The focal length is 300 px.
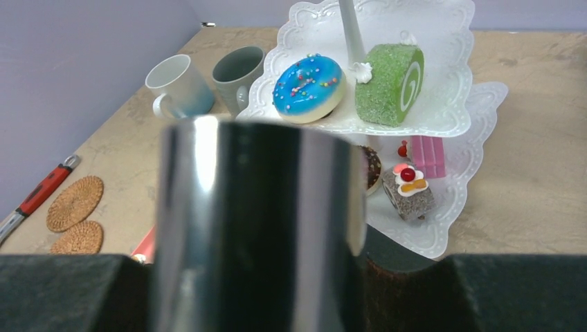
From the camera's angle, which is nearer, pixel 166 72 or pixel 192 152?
pixel 192 152

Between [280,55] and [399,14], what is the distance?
128 mm

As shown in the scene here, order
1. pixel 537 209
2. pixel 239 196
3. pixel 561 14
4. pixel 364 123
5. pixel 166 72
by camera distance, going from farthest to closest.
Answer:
pixel 166 72, pixel 561 14, pixel 537 209, pixel 364 123, pixel 239 196

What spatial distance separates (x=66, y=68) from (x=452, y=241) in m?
0.761

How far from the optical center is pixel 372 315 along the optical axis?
0.061 metres

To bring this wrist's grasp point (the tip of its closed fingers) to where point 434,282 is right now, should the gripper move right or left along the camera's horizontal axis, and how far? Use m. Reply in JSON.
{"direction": "right", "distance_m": 0.019}

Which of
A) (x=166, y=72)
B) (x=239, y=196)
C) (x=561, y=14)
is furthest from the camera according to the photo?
(x=166, y=72)

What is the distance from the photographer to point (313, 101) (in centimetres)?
25.0

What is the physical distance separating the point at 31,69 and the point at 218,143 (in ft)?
2.414

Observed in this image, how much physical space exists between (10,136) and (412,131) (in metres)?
0.723

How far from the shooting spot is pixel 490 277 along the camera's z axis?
0.033 m

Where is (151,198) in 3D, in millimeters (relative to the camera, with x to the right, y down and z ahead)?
(-228, 43, 464)

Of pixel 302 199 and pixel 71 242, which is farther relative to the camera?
pixel 71 242

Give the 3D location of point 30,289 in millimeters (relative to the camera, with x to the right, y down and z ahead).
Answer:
(-29, 13, 32)

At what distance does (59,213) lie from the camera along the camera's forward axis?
504mm

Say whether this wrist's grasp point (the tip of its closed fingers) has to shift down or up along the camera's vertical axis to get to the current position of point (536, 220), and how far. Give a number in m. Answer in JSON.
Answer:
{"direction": "down", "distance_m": 0.032}

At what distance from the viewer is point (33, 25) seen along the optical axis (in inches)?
21.96

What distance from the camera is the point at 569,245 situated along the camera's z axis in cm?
26.3

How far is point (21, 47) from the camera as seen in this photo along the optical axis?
55.1cm

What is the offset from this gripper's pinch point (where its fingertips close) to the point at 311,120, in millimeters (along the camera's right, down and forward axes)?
(12, -58, 105)

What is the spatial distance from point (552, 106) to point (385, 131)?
262 mm

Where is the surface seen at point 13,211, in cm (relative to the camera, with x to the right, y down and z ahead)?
(-53.0, 7.4, 55.1)

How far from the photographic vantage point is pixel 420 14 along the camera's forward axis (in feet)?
0.938

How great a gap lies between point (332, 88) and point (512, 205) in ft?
0.713

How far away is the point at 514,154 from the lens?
327 millimetres

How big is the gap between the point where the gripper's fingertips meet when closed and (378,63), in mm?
135

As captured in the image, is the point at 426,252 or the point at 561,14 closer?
the point at 426,252
